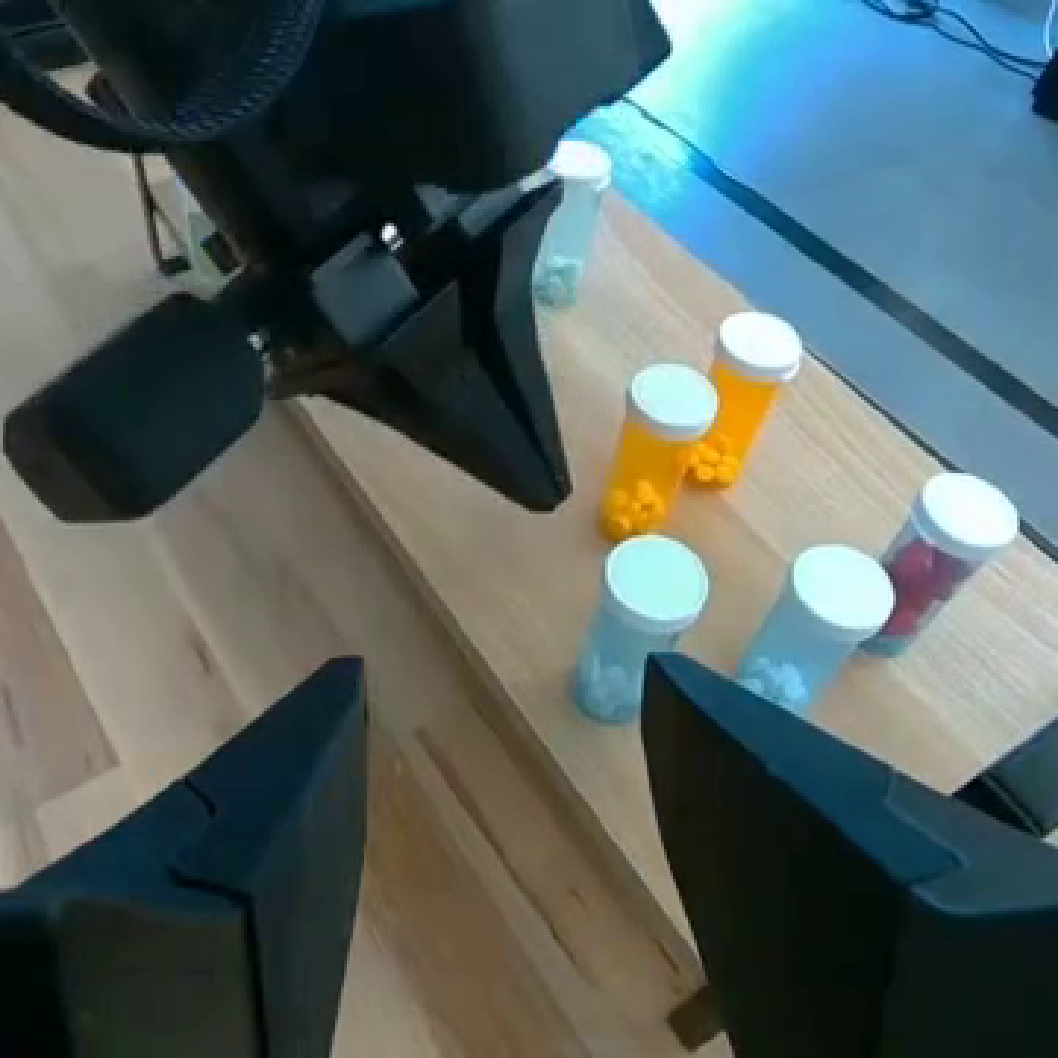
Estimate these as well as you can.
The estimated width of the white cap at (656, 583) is 26 mm.
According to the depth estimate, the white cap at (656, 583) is 241 mm from the camera.
